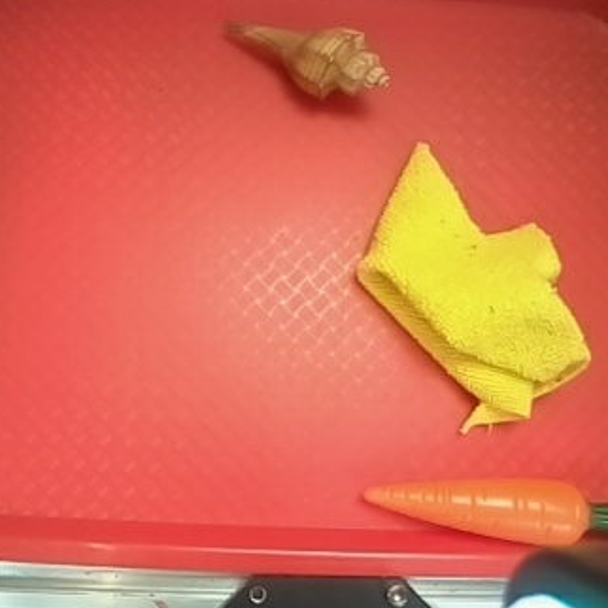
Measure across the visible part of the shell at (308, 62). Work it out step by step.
Physical size ≈ 2.7 cm
Endpoints: (307, 95), (309, 32)
Size in the image = √((309 − 307)² + (95 − 32)²) = 63 px
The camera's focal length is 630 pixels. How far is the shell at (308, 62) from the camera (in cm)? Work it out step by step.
Distance = focal length × physical size / size in the image = 630 × 2.7 / 63 = 27.0 cm
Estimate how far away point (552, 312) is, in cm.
26.1
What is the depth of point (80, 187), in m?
0.294
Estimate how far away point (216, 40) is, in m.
0.302
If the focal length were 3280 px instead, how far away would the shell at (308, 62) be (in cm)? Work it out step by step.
Distance = focal length × physical size / size in the image = 3280 × 2.7 / 63 = 140.6 cm
